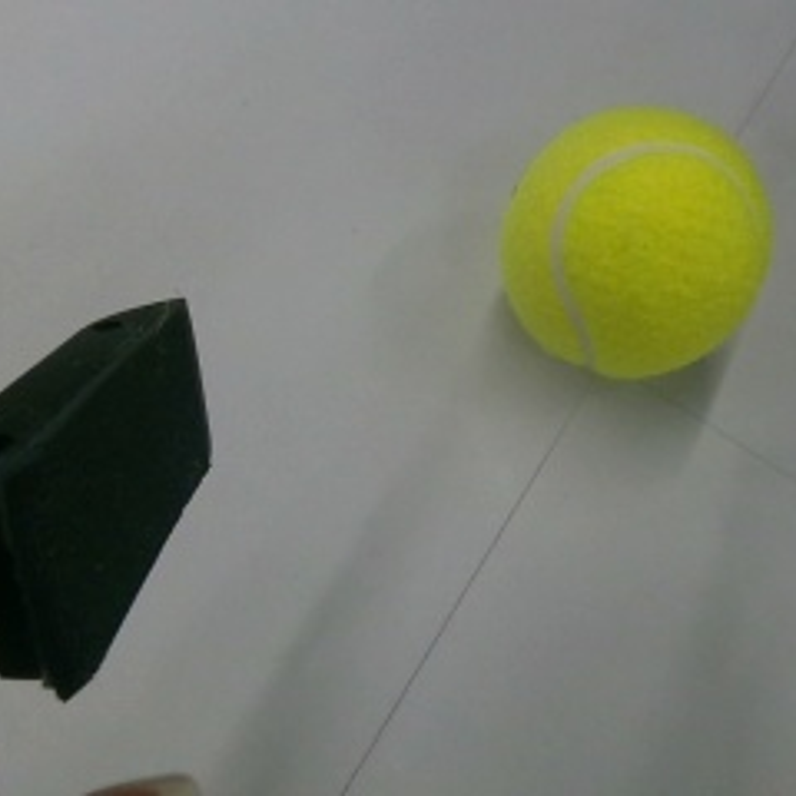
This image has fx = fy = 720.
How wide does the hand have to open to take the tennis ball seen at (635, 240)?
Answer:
0.061m
